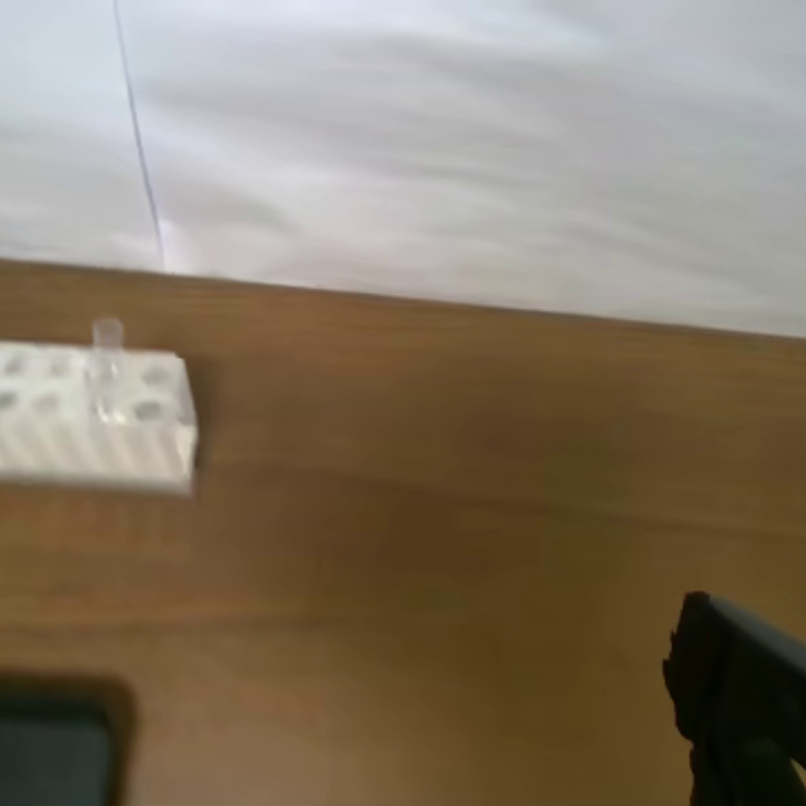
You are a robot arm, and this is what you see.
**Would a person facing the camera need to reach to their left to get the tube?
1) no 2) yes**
1) no

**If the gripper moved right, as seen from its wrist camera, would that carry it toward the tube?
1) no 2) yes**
1) no

